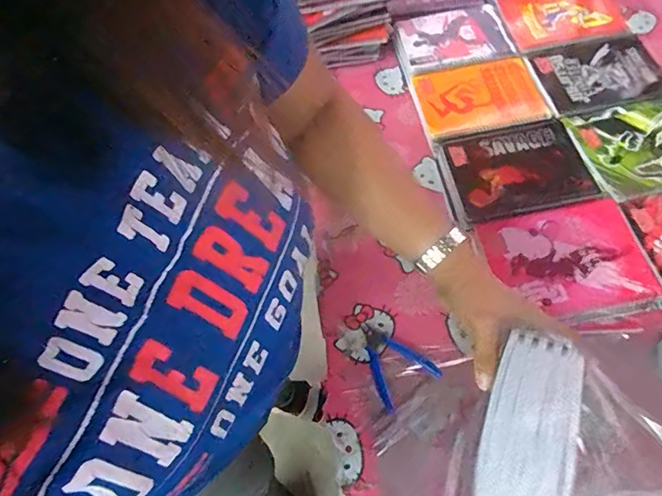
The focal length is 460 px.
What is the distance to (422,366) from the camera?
2.024ft

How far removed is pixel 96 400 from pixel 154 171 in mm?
115

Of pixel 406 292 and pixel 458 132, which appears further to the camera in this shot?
pixel 458 132

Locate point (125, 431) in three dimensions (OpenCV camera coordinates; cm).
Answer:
(-10.0, 8.9, 22.5)

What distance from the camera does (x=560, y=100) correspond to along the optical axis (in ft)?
2.51

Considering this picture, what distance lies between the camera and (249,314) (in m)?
0.28

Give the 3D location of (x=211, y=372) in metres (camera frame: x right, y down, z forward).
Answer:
(-0.068, 0.071, 0.264)

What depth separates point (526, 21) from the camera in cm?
88.1

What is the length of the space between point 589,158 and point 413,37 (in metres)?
0.39

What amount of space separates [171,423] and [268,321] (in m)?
0.09

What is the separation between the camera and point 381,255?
711 millimetres

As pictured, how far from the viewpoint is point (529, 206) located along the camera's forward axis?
0.67 m

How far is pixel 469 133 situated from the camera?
0.76 meters

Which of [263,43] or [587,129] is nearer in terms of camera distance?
[263,43]

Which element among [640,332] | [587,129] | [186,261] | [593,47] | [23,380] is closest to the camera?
[23,380]

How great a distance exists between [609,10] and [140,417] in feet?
3.46

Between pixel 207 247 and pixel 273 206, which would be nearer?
pixel 207 247

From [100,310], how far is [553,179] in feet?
2.16

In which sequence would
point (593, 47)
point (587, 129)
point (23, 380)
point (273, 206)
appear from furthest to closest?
point (593, 47) → point (587, 129) → point (273, 206) → point (23, 380)

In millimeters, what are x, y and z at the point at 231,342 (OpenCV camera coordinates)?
(-59, 56, 274)

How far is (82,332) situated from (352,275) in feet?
1.66

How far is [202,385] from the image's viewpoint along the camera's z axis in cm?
25.8

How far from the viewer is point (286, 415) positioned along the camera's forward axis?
49.40 inches
